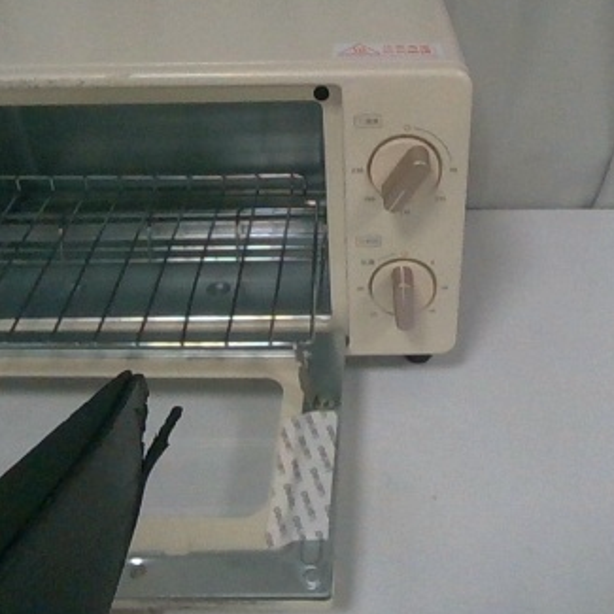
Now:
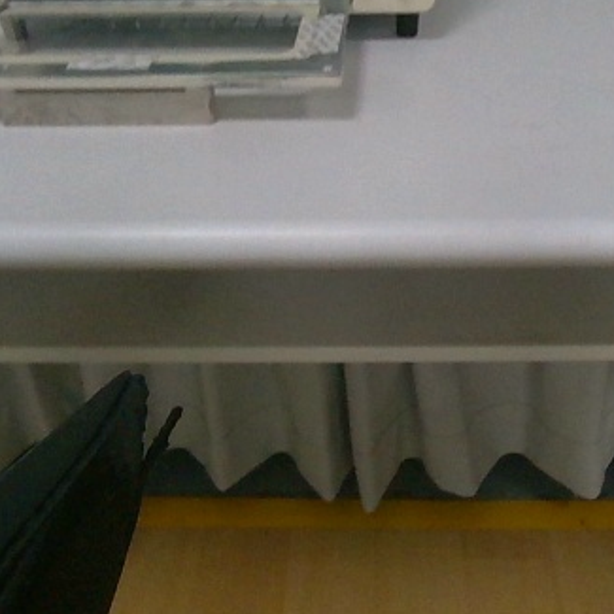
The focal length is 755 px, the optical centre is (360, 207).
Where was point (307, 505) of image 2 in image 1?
hidden
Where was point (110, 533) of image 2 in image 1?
on the gripper
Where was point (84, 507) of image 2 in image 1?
on the gripper
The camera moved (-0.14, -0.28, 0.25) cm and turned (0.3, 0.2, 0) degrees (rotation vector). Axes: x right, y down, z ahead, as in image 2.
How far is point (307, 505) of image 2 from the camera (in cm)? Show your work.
In image 1: hidden, so can't triangulate
Estimated depth ≈ 102.7 cm
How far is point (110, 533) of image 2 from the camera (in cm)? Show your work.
In image 1: it moves with the camera, so can't triangulate
Estimated depth ≈ 8.7 cm
